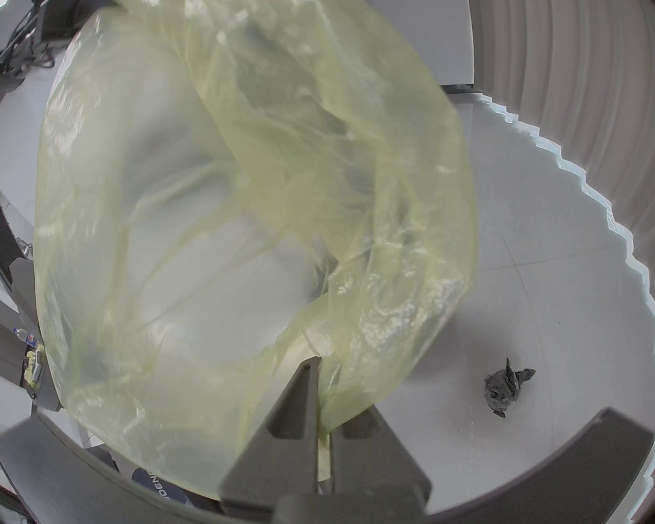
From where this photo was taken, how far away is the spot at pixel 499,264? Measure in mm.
548 millimeters
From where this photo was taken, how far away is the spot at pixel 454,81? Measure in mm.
1272 millimeters
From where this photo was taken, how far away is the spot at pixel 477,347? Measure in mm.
457 millimeters
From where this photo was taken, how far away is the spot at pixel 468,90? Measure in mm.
1305 millimeters
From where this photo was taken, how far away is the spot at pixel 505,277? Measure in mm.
521 millimeters
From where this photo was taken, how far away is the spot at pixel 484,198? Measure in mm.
699 millimeters
